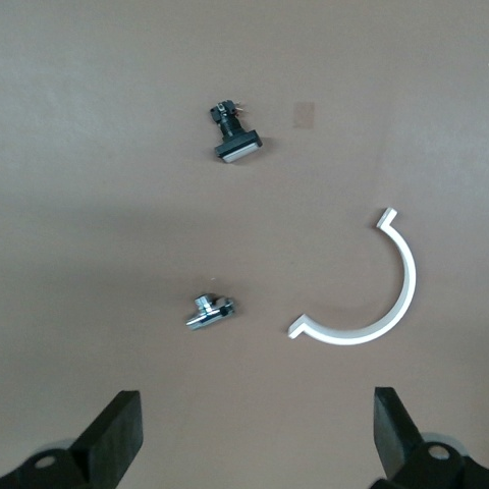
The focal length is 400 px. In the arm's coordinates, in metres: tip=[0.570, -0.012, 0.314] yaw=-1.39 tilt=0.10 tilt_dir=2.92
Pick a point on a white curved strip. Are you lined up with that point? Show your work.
White curved strip: pixel (305, 325)
Going straight down, the gripper lands at: (286, 252)
Error right in the image ≈ 0.021 m
Error up in the image ≈ -0.088 m
Image right, in the arm's axes = (cos(yaw), sin(yaw)) = (cos(-1.39), sin(-1.39)) = (0.180, -0.984)
Image up, in the arm's axes = (-sin(yaw), cos(yaw)) = (0.984, 0.180)
Move = error right × image right + error up × image up = 0.021 × (0.180, -0.984) + (-0.088) × (0.984, 0.180) = (-0.083, -0.037) m
Goal = tip + move = (0.570, -0.012) + (-0.083, -0.037) = (0.487, -0.049) m
Distance to move = √((-0.083)² + (-0.037)²) = 0.091 m
Lined up (within 0.02 m)? 0.091 ≥ 0.02, so no
